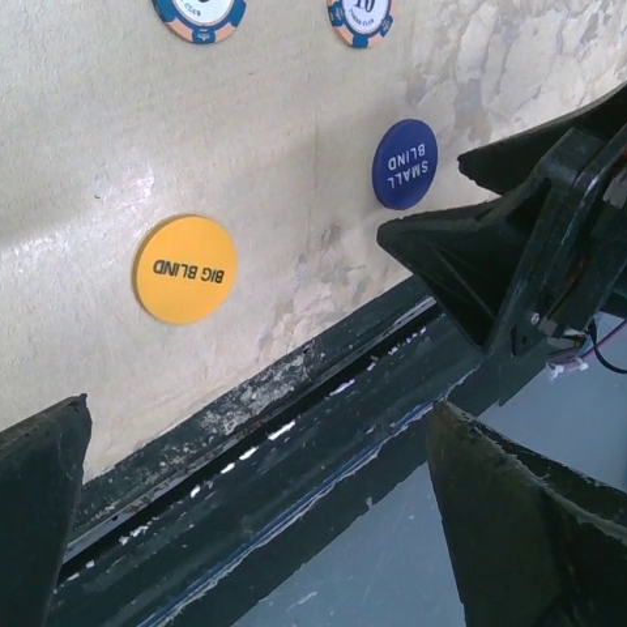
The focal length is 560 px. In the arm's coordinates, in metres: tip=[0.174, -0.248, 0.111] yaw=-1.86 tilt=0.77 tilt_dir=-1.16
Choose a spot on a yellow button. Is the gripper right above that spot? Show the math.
Yellow button: at (184, 271)
Where the gripper would land: (111, 300)
Error right in the picture ~ 0.031 m
Error up in the picture ~ 0.007 m
Picture right, in the arm's axes = (cos(yaw), sin(yaw)) = (cos(-1.86), sin(-1.86)) = (-0.285, -0.958)
Picture up, in the arm's axes = (-sin(yaw), cos(yaw)) = (0.958, -0.285)
Move = error right * picture right + error up * picture up = 0.031 * (-0.285, -0.958) + 0.007 * (0.958, -0.285) = (-0.002, -0.032) m
Target = tip + move = (0.174, -0.248) + (-0.002, -0.032) = (0.172, -0.280) m
Distance to move = sqrt((-0.002)**2 + (-0.032)**2) = 0.032 m
Lined up (within 0.02 m)? 0.032 >= 0.02, so no
